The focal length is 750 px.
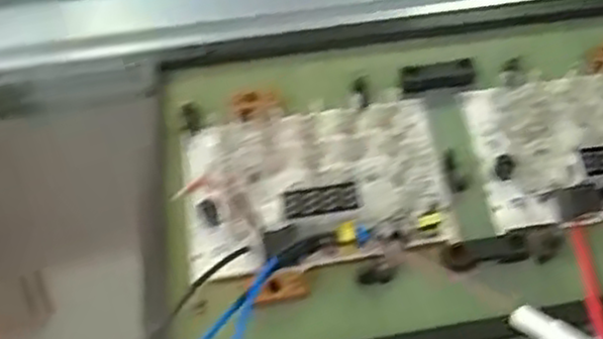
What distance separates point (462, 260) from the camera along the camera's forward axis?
379mm

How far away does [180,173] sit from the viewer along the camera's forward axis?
1.399ft

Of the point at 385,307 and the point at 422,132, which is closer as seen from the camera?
the point at 385,307

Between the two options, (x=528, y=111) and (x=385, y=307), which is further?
(x=528, y=111)

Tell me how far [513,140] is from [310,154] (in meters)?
0.11

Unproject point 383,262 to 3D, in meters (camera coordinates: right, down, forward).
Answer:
(0.042, 0.046, 0.382)

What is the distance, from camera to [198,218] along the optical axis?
0.40m

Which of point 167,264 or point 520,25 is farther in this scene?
point 520,25

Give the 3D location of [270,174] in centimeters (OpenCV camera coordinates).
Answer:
(-1.6, 0.2, 41.4)

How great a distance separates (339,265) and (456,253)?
0.06m

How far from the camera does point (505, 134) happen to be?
41.5cm

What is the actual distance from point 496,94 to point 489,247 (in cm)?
9.6

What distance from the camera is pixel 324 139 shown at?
1.366 feet

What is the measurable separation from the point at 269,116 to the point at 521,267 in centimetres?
15.5

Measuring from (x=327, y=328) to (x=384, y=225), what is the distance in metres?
0.06

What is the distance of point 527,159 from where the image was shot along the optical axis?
40.5 centimetres

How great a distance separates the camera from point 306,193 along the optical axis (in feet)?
1.28

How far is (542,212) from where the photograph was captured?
15.49 inches

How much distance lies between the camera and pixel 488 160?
410 mm

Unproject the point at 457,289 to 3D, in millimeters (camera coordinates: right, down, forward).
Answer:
(78, 59, 376)
